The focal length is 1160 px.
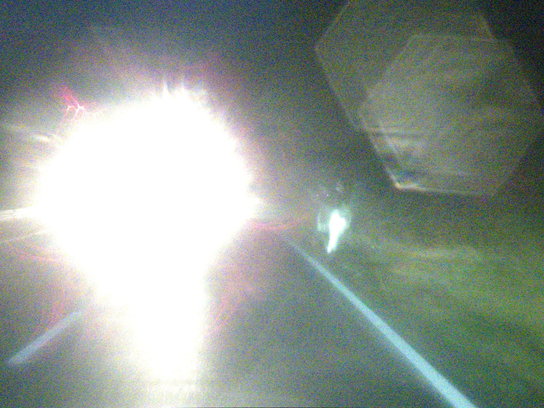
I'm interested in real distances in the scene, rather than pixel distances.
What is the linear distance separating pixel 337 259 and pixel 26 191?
2032 centimetres

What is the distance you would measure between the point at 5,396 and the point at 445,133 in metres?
26.3

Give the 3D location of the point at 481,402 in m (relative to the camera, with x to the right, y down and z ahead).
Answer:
(1.43, 1.34, 7.93)

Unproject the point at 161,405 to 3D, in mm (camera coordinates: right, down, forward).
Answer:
(-762, 1384, 8044)

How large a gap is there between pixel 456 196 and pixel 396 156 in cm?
1231

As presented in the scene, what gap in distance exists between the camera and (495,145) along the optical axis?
23906 mm

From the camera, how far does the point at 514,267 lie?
1678 centimetres

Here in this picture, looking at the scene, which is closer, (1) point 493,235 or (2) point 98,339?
(2) point 98,339

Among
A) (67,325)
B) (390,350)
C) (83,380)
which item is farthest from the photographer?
(67,325)

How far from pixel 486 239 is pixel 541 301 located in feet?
20.6

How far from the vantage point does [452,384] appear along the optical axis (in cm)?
909

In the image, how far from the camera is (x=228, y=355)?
34.1 ft

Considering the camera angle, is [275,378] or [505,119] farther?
[505,119]

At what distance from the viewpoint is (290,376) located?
9.42 m

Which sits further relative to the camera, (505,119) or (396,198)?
(396,198)

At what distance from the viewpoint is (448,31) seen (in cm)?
2950

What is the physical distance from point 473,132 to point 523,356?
63.1ft

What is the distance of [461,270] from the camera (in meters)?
18.2

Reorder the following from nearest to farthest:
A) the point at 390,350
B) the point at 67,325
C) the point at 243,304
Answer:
the point at 390,350 < the point at 67,325 < the point at 243,304

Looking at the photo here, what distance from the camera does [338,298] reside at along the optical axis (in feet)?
50.2

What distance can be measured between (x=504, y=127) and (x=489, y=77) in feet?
4.12

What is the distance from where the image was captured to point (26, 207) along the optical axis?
40484mm

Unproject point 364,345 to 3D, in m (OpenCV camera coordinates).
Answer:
(0.88, 1.32, 10.98)
